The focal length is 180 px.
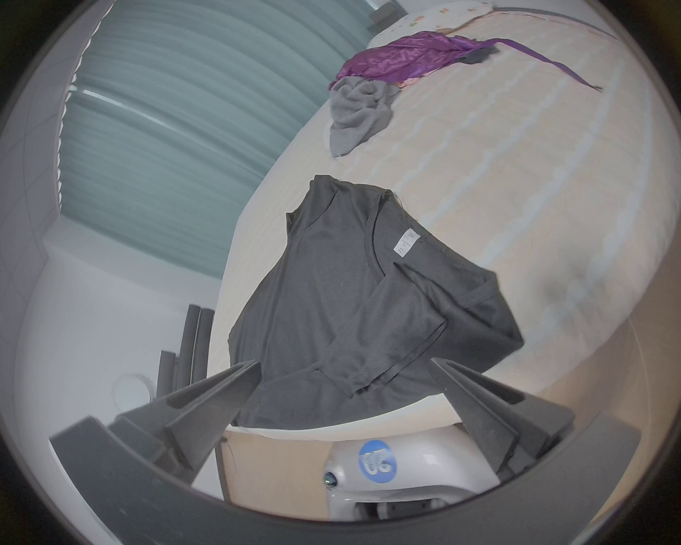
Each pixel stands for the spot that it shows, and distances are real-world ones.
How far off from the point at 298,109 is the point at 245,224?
1.000 meters

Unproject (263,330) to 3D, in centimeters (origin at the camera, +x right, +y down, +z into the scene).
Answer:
(-16.5, 12.3, 36.7)

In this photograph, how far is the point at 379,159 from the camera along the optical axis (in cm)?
28.4

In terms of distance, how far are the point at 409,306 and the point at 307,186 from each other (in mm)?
448

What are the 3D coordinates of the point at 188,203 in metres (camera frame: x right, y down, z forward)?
(-1.540, -0.701, 1.459)

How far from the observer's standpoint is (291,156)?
0.827 meters

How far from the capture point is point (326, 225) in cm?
32.6

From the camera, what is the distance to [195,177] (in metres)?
1.296

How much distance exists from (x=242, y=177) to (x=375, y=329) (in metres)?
1.795

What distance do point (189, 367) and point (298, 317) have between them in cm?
217.0

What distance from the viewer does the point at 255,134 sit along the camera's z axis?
1.178m

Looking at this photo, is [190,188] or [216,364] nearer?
[216,364]

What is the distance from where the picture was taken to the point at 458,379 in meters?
0.062

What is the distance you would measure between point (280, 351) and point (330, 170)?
406 millimetres

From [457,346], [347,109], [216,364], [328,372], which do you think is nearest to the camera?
[457,346]

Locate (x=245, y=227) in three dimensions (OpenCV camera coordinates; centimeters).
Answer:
(-56.8, -26.9, 100.4)

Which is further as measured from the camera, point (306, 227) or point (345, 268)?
point (306, 227)

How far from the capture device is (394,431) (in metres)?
0.155

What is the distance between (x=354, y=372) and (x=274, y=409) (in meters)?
0.199

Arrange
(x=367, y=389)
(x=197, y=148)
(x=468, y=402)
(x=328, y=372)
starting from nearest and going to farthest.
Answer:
(x=468, y=402), (x=367, y=389), (x=328, y=372), (x=197, y=148)

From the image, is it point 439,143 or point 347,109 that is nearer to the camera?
point 439,143

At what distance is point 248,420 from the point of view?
0.312 metres

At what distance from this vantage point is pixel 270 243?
0.532 m
